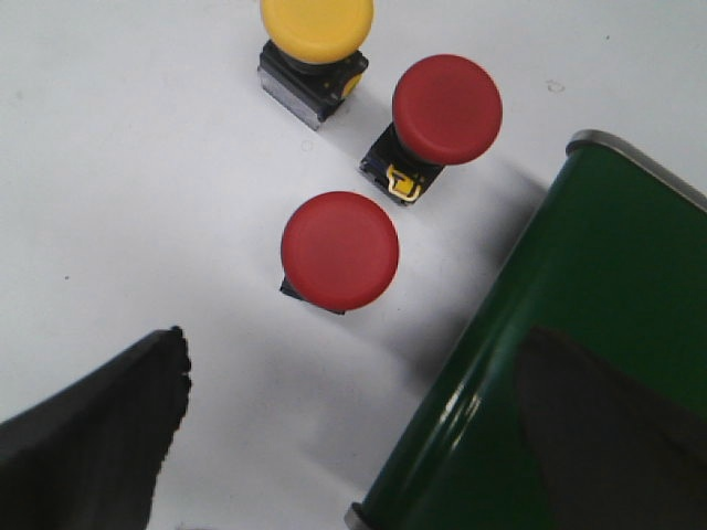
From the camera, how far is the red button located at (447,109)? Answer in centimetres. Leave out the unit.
18.2

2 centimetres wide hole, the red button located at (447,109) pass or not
Nope.

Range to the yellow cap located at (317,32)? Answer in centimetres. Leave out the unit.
18.0

